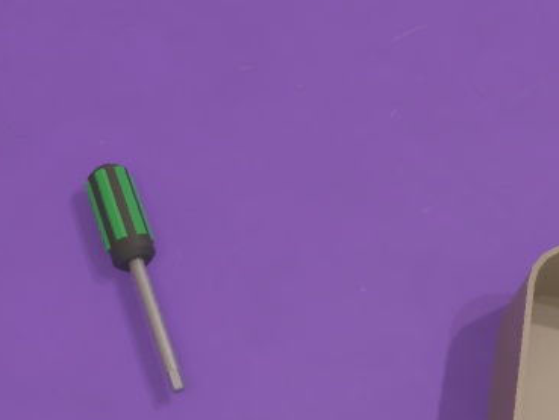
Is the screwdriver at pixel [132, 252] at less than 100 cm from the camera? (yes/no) yes
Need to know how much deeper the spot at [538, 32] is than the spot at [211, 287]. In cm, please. 11.4
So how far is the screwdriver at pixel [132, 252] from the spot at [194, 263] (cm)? 3.9
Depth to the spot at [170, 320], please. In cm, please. 49.9
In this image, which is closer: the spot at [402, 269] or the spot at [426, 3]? spot at [402, 269]
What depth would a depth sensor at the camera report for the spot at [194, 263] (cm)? 51.7
